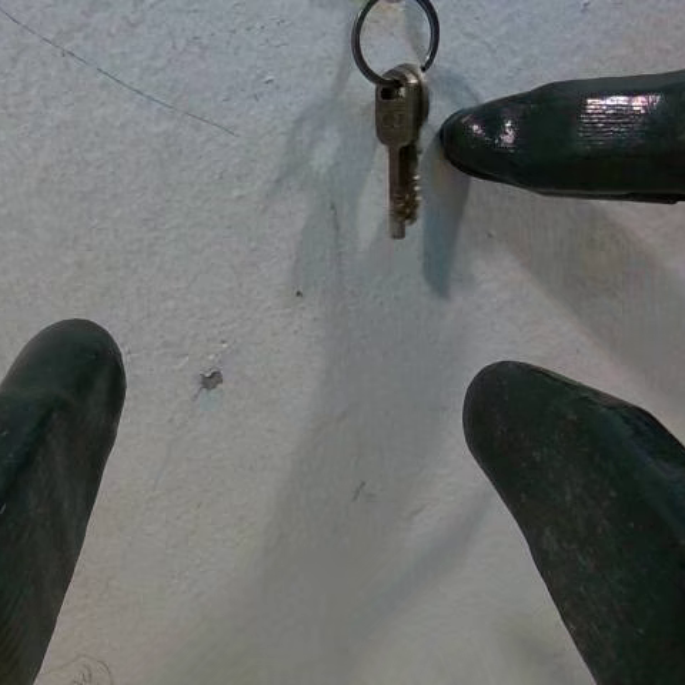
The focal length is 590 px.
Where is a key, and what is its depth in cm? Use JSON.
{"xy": [401, 106], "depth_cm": 16.8}
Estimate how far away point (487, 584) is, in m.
0.28
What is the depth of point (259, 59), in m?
0.16
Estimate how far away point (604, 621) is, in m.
0.07
